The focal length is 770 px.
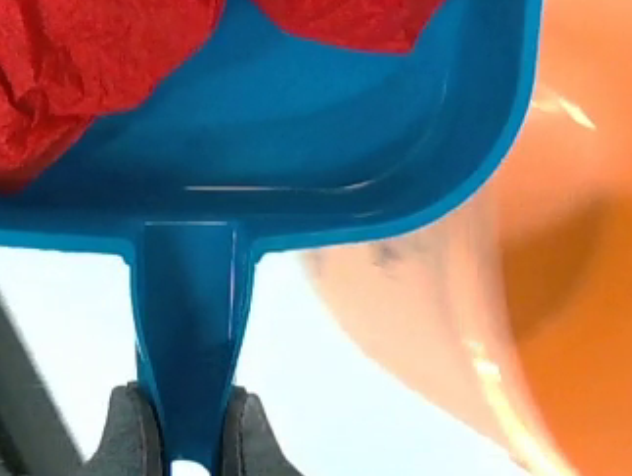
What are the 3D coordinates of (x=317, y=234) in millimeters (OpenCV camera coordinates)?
(0, 0, 131)

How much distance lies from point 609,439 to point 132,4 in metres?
0.307

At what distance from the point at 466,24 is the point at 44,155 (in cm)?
8.0

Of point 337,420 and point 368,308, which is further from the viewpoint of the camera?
point 337,420

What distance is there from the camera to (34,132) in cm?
12.7

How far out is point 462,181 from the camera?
0.438ft

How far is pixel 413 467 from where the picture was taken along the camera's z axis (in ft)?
1.548

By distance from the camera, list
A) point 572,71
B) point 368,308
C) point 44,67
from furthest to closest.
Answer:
point 572,71, point 368,308, point 44,67

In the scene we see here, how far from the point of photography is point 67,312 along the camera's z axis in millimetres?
412

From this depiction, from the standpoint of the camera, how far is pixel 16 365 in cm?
40.8

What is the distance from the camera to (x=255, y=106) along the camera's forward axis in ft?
0.476

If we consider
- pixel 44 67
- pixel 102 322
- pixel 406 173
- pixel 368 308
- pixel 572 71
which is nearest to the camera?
pixel 44 67

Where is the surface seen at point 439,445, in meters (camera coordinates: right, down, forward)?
(0.075, 0.128, 0.475)

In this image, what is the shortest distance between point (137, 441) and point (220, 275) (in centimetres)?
3.2

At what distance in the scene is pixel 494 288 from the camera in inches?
8.28

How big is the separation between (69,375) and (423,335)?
0.748 feet

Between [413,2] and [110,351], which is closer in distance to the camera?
[413,2]

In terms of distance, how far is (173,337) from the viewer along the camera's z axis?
0.127m

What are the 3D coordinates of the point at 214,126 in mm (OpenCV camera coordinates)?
(-19, -21, 144)

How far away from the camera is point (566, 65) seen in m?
0.458

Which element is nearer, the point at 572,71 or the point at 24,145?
the point at 24,145

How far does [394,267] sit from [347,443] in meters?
0.210

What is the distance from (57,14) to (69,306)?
0.316 meters
